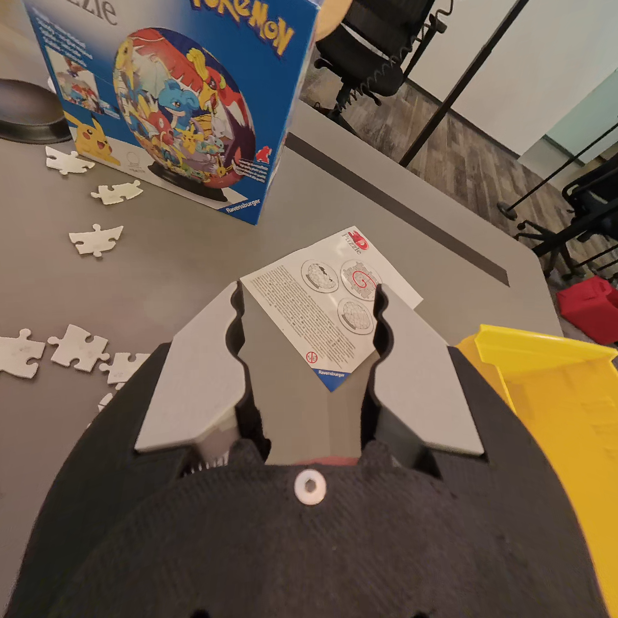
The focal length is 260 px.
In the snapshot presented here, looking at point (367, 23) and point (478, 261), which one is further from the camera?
point (367, 23)

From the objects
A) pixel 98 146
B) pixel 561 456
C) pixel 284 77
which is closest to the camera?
pixel 284 77

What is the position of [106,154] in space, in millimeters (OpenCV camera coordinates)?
(-207, -158, 266)

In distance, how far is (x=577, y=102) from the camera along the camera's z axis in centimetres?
312.7

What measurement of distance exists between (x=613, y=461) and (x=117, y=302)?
0.506 m

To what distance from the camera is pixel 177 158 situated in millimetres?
259

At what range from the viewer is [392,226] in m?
0.433

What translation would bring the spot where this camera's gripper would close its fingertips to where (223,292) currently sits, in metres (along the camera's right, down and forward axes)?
(-0.040, 0.008, -0.034)

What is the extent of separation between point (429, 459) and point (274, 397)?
0.183 meters

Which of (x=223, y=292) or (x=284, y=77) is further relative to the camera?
(x=284, y=77)

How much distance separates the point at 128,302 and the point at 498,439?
0.257 m

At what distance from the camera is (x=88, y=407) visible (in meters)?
0.178

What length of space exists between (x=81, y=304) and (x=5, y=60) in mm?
331

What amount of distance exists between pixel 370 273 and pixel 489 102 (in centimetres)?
455.1

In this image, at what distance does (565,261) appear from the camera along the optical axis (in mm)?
2337

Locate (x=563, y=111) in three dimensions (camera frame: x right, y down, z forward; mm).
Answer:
(3156, -2457, 3220)

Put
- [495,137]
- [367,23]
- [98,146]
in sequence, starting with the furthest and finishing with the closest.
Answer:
[495,137] → [367,23] → [98,146]

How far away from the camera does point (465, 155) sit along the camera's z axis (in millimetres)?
2994

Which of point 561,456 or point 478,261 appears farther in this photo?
point 478,261

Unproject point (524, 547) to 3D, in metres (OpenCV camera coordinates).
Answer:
(0.038, 0.042, 0.046)

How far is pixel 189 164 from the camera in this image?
0.862 feet

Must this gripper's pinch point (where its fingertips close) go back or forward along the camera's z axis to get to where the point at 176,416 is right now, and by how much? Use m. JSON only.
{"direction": "back", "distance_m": 0.086}

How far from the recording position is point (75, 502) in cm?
5.0

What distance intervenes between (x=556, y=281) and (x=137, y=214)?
3.107 meters

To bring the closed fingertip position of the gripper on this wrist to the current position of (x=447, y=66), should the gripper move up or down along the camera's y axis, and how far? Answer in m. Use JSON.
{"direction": "up", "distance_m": 2.954}

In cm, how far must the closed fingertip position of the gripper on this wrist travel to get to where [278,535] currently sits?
12.1

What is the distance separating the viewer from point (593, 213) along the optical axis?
174.4 cm
